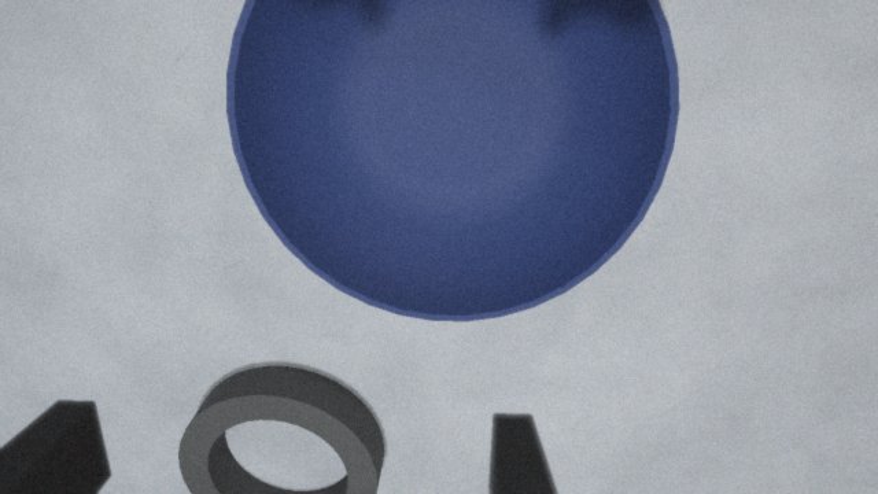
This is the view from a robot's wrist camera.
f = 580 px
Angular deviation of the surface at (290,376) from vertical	0°
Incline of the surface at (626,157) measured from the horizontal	54°
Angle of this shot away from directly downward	25°
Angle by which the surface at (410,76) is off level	0°
